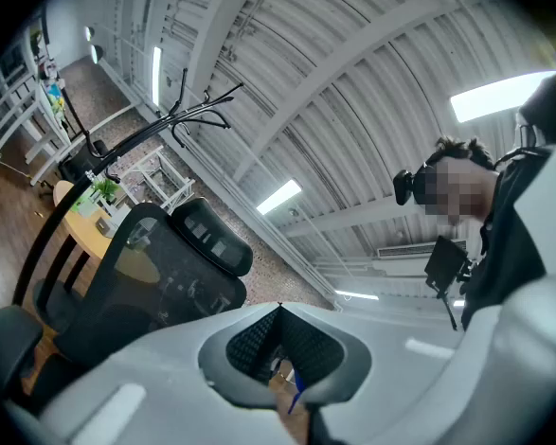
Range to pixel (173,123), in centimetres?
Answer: 45.9 cm.
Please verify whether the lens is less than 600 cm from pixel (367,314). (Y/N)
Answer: Y
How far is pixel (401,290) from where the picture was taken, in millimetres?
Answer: That's 2354 mm.
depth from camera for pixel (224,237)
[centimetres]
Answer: Estimated at 52.1 cm.
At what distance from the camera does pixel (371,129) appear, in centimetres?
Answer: That's 125.0 cm.
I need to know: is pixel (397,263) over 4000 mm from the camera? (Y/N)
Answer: N
